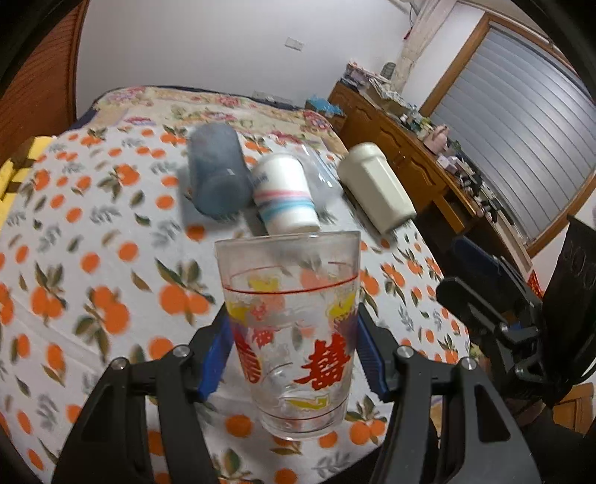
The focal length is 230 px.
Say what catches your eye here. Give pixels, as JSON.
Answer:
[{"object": "clear glass cup", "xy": [291, 331]}, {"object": "orange-print cloth", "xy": [93, 260]}]

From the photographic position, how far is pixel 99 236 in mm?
159

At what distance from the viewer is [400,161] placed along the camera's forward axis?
143.1cm

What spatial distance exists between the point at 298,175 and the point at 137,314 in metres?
0.206

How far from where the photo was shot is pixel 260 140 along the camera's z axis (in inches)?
14.57

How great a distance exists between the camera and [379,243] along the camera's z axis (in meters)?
0.339

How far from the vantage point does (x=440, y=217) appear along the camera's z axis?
4.231ft

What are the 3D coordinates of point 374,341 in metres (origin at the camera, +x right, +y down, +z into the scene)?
(0.031, 0.038, 0.081)

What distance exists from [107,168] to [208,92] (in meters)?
1.204

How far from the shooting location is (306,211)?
221 millimetres

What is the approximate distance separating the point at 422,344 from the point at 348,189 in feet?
0.937

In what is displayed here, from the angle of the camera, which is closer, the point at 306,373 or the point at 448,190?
the point at 306,373

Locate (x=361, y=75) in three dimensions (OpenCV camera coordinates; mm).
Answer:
(610, -1591, 1609)

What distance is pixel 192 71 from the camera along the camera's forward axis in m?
1.374

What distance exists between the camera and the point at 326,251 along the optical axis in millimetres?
78

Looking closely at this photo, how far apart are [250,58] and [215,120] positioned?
1233 mm

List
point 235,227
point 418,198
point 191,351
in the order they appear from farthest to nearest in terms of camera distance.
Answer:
point 418,198
point 235,227
point 191,351

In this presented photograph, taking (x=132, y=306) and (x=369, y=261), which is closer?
(x=132, y=306)
